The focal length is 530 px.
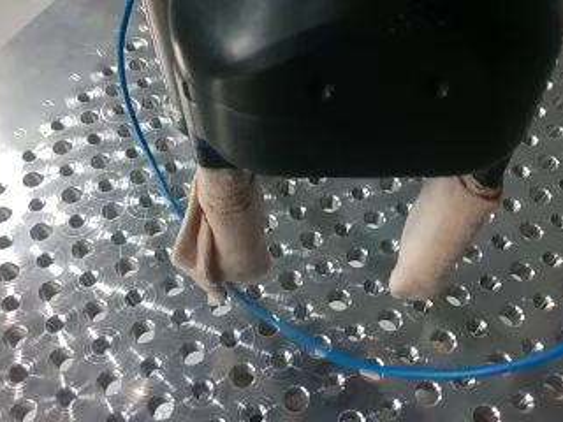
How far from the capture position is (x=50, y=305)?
0.662ft

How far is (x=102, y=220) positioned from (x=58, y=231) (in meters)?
0.017

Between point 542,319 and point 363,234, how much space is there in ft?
0.241

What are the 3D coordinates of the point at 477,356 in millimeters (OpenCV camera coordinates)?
(69, 51, 185)

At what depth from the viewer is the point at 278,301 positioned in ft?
0.654

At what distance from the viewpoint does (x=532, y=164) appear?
233 millimetres

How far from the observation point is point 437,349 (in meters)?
0.187

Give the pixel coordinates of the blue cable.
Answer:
(384, 368)

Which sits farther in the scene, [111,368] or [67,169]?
[67,169]

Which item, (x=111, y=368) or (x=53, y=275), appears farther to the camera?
(x=53, y=275)

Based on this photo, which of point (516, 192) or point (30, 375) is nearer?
point (30, 375)

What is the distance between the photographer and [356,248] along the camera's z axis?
0.212 m

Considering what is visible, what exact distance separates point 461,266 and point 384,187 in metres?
0.047

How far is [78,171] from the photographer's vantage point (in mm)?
238

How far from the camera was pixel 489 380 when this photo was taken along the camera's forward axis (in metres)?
0.180

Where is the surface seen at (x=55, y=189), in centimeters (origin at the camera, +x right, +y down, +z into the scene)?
(-9.6, -0.9, 23.3)

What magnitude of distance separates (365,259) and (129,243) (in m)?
0.094

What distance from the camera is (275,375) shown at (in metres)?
0.183
